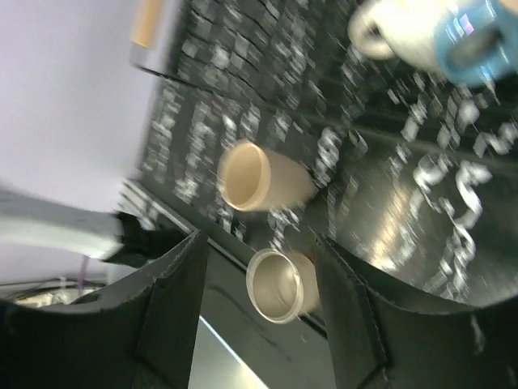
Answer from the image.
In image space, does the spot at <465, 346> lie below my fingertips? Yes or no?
Yes.
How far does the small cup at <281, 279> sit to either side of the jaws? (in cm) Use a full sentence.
The side-to-side move that centers the gripper on the small cup at <281, 279> is 2.7 centimetres right.
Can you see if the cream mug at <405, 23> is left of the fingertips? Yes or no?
No.
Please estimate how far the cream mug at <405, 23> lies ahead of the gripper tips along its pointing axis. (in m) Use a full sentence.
The remaining forward travel before the fingers are even with the cream mug at <405, 23> is 0.190 metres.
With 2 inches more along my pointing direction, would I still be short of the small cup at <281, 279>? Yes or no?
Yes.
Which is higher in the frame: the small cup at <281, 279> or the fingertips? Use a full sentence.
The fingertips are higher in the frame.
